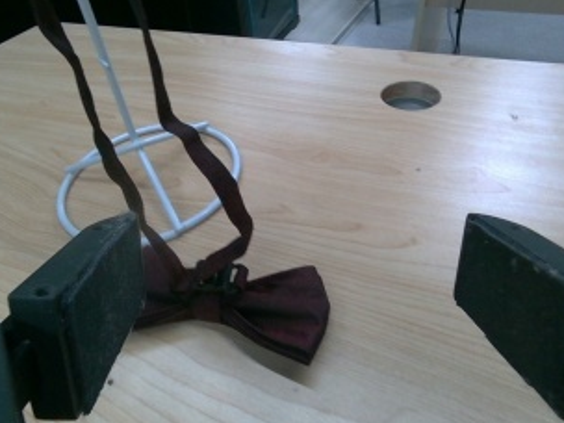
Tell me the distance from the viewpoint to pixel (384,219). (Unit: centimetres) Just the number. 24.8
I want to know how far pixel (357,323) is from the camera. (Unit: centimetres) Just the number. 20.1
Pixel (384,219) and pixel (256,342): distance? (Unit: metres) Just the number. 0.111
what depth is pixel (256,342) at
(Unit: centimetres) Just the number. 18.8
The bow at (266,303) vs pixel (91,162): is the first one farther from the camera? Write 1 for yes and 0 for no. 0
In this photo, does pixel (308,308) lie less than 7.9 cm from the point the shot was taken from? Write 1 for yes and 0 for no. 0
